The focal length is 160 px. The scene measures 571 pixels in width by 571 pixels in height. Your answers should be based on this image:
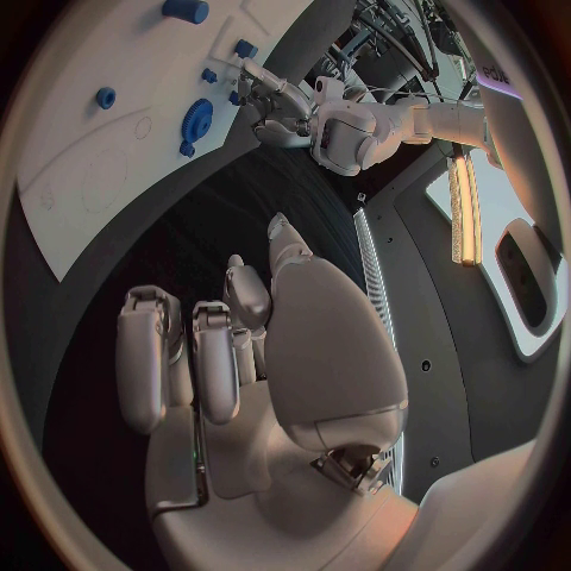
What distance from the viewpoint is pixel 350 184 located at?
2.335 meters

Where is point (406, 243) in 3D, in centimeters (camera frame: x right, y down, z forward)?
(145.6, -38.9, 150.3)

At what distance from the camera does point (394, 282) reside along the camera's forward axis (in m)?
1.461

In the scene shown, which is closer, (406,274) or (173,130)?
(173,130)

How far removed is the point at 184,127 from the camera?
0.167 m

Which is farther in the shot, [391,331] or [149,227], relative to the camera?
[391,331]

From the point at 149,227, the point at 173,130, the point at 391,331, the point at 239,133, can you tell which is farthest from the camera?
the point at 391,331

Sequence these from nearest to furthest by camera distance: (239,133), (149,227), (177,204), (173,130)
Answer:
1. (173,130)
2. (149,227)
3. (177,204)
4. (239,133)

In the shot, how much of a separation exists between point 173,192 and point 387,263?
2001 mm

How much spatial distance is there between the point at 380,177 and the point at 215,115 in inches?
113.65

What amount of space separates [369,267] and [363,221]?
794 mm

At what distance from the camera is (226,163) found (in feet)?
1.604

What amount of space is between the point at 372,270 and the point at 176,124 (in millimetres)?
2043

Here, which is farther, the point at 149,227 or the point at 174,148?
the point at 149,227

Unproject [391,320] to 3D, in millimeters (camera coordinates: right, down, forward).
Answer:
(1078, 276, 1322)

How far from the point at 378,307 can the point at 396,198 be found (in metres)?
1.455

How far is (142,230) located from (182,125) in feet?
0.586

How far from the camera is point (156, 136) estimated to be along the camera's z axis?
13.4cm

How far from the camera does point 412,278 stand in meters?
1.303

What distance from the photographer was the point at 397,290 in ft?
4.552

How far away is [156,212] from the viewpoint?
0.260 m

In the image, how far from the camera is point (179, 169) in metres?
0.258

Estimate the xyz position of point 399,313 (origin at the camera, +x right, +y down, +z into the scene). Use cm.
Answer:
(114.1, 21.9, 129.1)
